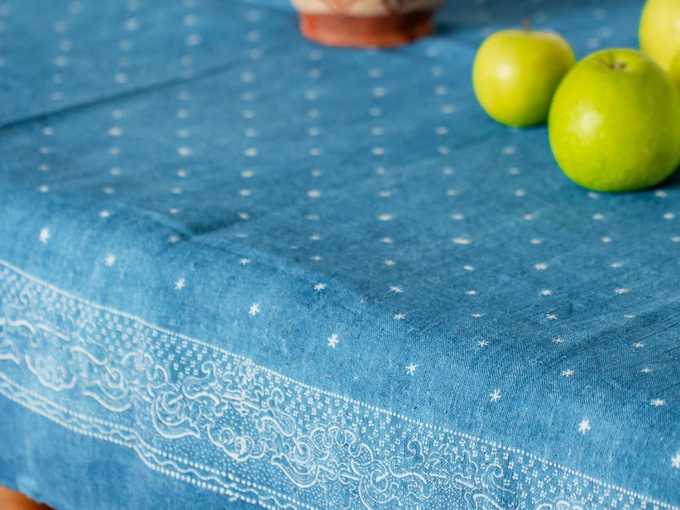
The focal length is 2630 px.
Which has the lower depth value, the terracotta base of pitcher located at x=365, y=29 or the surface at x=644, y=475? It looks like the surface at x=644, y=475 is nearer.
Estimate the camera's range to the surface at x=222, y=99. About 145.1 centimeters.
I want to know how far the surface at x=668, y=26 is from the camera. Its depth is about 141.4 centimeters.
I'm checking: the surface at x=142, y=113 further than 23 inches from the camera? yes
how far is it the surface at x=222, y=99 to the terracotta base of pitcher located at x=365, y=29 I'd say 12.5 centimeters.
